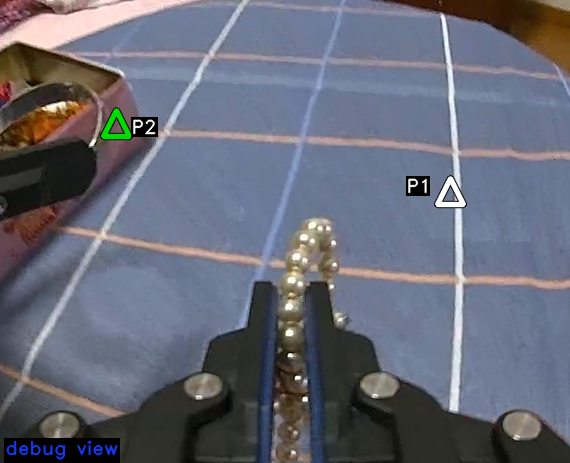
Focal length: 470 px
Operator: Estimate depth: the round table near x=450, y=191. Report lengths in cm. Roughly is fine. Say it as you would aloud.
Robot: twenty-four centimetres
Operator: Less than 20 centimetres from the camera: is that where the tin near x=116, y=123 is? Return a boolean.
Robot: false
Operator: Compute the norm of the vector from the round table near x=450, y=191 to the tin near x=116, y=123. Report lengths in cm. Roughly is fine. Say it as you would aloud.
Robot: twenty centimetres
